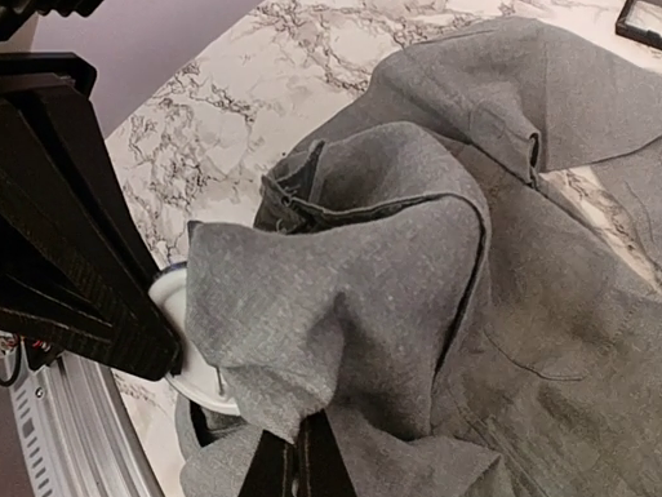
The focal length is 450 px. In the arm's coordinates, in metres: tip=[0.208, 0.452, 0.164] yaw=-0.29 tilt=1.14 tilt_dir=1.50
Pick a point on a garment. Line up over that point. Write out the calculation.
Garment: pixel (506, 329)
Where the gripper would land: (287, 428)
Error right in the picture ≈ 0.064 m
Error up in the picture ≈ 0.058 m
Picture right, in the arm's axes = (cos(yaw), sin(yaw)) = (cos(-0.29), sin(-0.29)) = (0.958, -0.286)
Picture up, in the arm's axes = (-sin(yaw), cos(yaw)) = (0.286, 0.958)
Move = error right × picture right + error up × picture up = 0.064 × (0.958, -0.286) + 0.058 × (0.286, 0.958) = (0.078, 0.037) m
Goal = tip + move = (0.208, 0.452) + (0.078, 0.037) = (0.286, 0.489) m
Length of the move = √(0.078² + 0.037²) = 0.086 m
Lined up already (within 0.02 m)? 0.086 ≥ 0.02, so no
